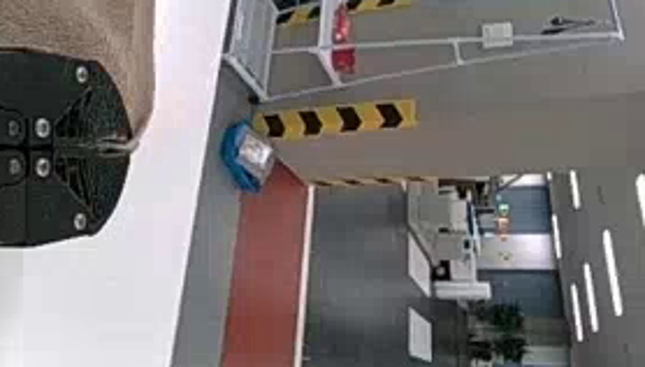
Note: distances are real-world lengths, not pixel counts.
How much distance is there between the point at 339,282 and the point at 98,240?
3.443m

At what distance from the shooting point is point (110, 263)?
0.413 meters

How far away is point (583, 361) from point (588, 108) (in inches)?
415.07

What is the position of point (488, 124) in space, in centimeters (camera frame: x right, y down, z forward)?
(71.8, -26.0, 221.1)

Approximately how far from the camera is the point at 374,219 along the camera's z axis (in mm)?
4883

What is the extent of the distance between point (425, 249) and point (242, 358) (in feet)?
18.957

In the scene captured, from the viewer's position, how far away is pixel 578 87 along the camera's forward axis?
1991mm

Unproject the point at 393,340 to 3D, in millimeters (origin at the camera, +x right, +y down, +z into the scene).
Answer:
(720, 1607, 5371)

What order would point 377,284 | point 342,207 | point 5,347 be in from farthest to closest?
point 377,284 > point 342,207 > point 5,347

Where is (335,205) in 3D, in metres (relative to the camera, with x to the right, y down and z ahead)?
(0.087, 0.156, 3.733)

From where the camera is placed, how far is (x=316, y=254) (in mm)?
3325

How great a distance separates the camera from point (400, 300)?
585.7cm

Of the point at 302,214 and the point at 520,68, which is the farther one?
the point at 302,214

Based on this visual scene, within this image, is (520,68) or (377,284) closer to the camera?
(520,68)

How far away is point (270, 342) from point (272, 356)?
0.075 meters

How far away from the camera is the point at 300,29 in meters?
2.544

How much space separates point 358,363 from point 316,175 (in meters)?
1.898

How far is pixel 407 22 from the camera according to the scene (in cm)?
236.6

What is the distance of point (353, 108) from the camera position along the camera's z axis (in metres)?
2.294

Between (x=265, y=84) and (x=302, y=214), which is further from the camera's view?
(x=302, y=214)

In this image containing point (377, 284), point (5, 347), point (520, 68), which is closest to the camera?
point (5, 347)

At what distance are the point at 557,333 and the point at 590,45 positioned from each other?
12448mm

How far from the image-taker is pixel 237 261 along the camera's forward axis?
229.6 cm
